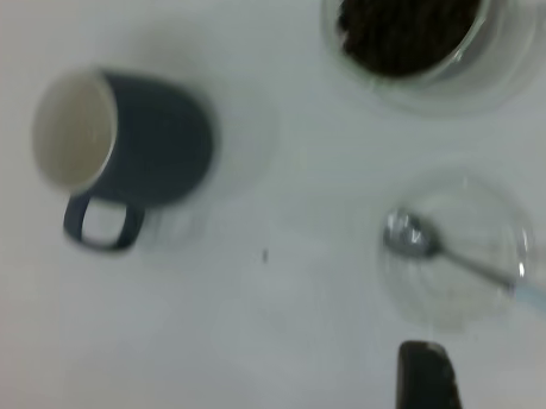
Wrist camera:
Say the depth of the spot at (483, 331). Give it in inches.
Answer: It's roughly 15.1 inches from the lens.
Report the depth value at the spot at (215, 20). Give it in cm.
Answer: Roughly 50.2 centimetres from the viewpoint.
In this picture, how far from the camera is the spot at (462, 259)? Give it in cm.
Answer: Roughly 39.0 centimetres.
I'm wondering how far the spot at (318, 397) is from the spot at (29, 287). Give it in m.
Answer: Roughly 0.282 metres in a straight line.
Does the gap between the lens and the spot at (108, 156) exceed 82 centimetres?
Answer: No.
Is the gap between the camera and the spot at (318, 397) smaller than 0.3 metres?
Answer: No.
